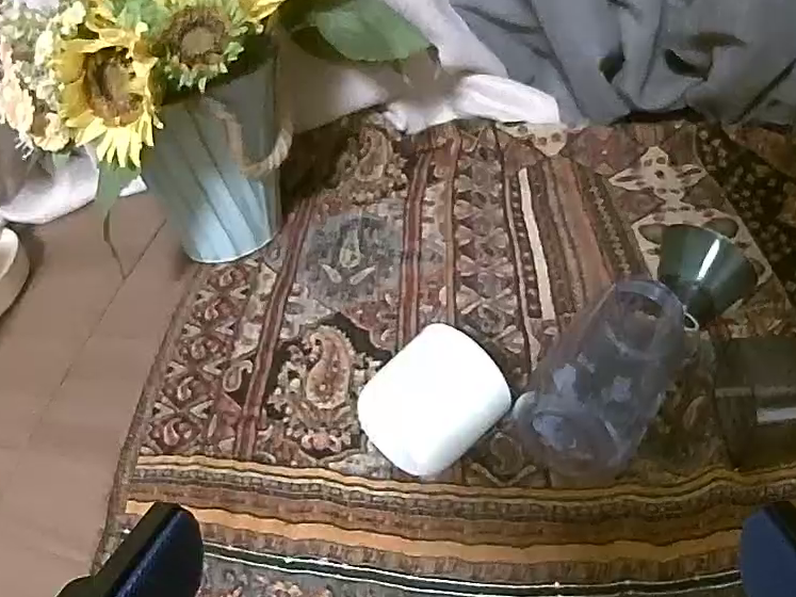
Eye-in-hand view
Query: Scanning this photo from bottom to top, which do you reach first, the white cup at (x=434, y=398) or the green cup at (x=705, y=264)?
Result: the white cup
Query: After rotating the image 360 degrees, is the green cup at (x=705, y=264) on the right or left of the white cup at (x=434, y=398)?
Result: right
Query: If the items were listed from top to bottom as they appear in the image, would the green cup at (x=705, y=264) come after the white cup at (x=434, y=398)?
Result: no
